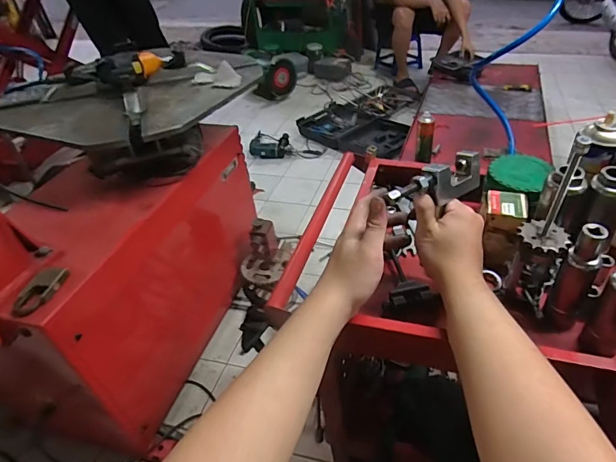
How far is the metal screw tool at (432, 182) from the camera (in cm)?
49.5
